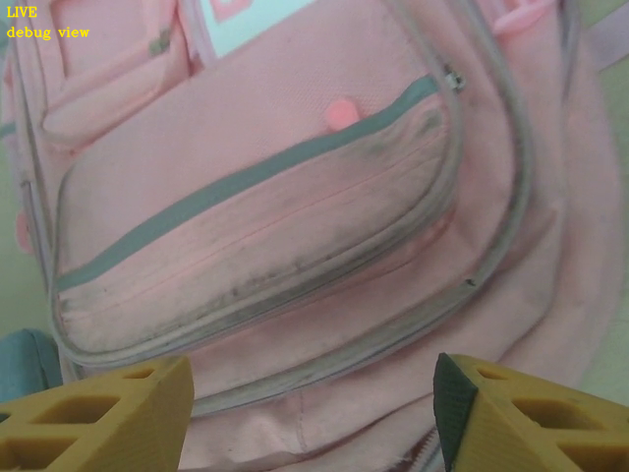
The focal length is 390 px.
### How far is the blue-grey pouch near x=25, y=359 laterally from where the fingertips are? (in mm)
Left: 209 mm

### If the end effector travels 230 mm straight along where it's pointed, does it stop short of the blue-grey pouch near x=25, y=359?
No

